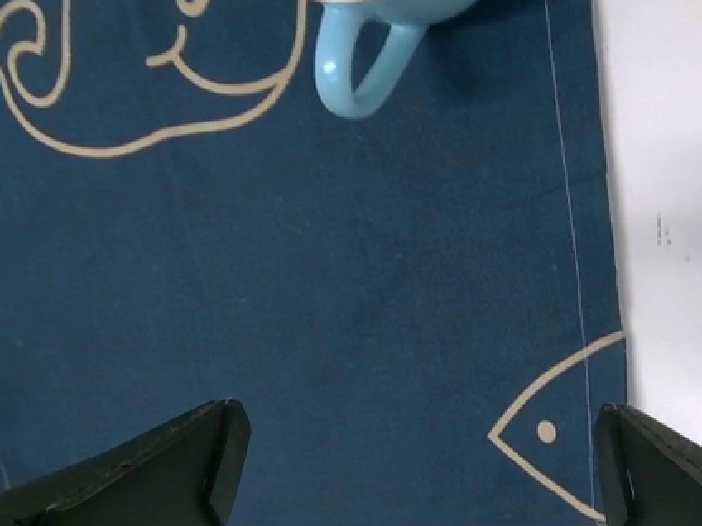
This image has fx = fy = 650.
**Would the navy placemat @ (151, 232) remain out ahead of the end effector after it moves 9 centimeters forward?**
yes

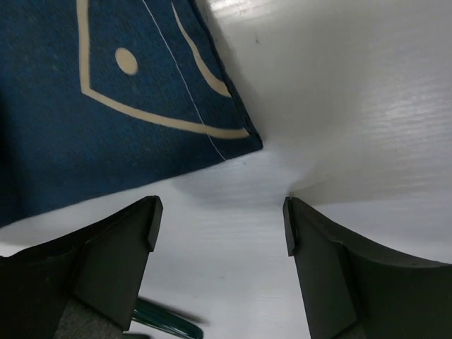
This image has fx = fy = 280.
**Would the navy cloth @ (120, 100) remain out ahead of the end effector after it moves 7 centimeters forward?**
no

